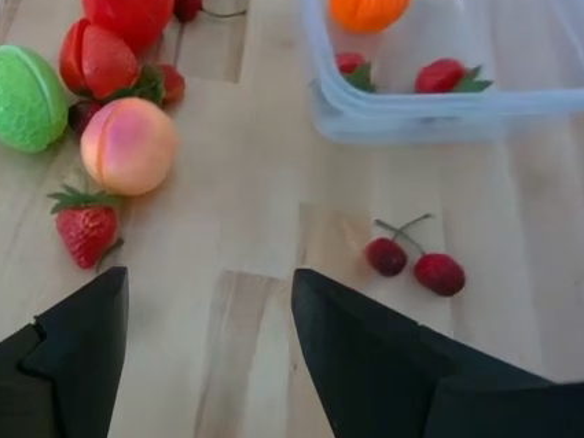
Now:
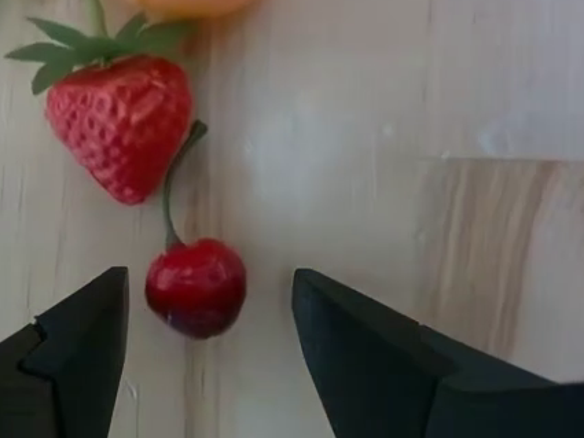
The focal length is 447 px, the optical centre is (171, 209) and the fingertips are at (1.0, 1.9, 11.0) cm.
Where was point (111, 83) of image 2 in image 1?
[85, 210]
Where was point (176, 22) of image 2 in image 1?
[118, 195]
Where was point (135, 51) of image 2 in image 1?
[98, 202]
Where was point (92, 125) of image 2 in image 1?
[74, 225]
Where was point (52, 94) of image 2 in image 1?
[62, 212]
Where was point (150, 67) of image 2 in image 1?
[102, 210]
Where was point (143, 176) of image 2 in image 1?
[90, 252]
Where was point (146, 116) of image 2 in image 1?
[95, 224]
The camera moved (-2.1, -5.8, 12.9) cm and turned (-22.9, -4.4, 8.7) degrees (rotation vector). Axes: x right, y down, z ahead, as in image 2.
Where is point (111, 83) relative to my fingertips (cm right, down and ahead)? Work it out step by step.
Match in image 1: (85, 210)
Lens distortion: too large to triangulate
Depth ≈ 9.2 cm
Right of the camera = (x - centre x) × depth / focal length = (111 - 171) × 9.2 / 447 = -1.2 cm
Down from the camera = (y - centre y) × depth / focal length = (83 - 209) × 9.2 / 447 = -2.6 cm
From the fingertips = (right, down, depth) - fingertips = (-1.2, -2.6, 9.2) - (1.0, 1.9, 11.0) = (-2.2, -4.5, -1.8) cm
Between the fingers? no
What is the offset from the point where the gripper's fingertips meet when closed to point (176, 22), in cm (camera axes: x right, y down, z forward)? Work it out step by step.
Match in image 1: (118, 195)
Lens distortion: small
Corrected for the turn = (118, 195) rotated by (22.9, 4.4, -8.7) degrees = (133, 12)
Disparity in x = 133 - 176 = -43 px
Pixels from centre = 133 - 171 = -38 px
Depth = (focal length × move right - pixels from centre × move ahead) / disparity = (447 × (-2.1) - (-38) × 12.9) / (-43) = (-938.7 - (-490.2)) / (-43) = -448.5 / (-43) = 10.4 cm
Right of the camera = (x - centre x) × depth / focal length = (176 - 171) × 10.4 / 447 = 0.1 cm
Down from the camera = (y - centre y) × depth / focal length = (22 - 209) × 10.4 / 447 = -4.4 cm
From the fingertips = (right, down, depth) - fingertips = (0.1, -4.4, 10.4) - (1.0, 1.9, 11.0) = (-0.9, -6.3, -0.6) cm
Between the fingers? no
